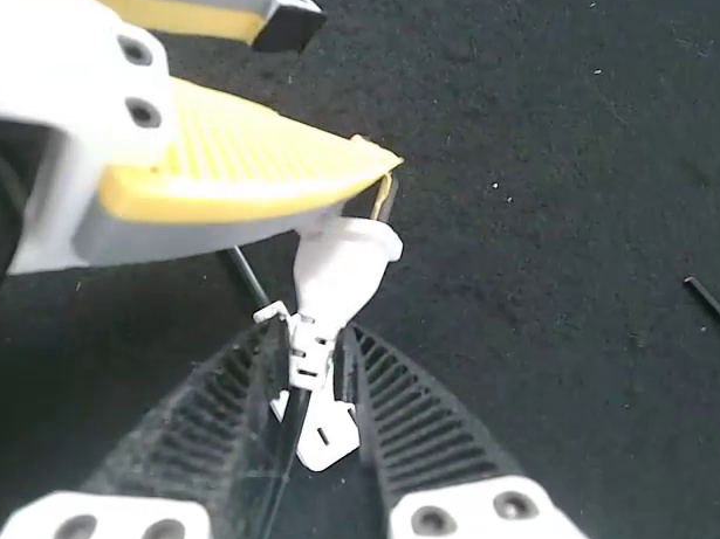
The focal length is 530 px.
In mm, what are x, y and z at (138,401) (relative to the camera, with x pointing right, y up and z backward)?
(-75, -45, -180)

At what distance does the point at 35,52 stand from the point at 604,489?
24.0 cm

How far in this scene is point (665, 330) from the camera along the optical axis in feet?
0.79

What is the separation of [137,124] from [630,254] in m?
0.23

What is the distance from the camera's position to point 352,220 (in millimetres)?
119

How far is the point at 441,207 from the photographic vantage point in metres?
0.22

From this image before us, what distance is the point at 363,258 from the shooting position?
121 millimetres

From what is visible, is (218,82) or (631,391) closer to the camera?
(218,82)

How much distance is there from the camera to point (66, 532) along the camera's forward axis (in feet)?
0.23

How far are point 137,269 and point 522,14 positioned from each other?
210 mm

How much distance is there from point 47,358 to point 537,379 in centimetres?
18.3

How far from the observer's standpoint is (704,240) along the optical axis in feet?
0.85

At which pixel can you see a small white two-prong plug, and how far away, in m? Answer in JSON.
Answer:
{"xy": [329, 270], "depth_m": 0.121}

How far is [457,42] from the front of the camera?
24.2 cm

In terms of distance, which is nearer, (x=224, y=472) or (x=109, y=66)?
(x=109, y=66)

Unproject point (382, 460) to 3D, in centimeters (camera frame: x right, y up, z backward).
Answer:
(0.4, -3.1, -8.7)

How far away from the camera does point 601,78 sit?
0.26 meters
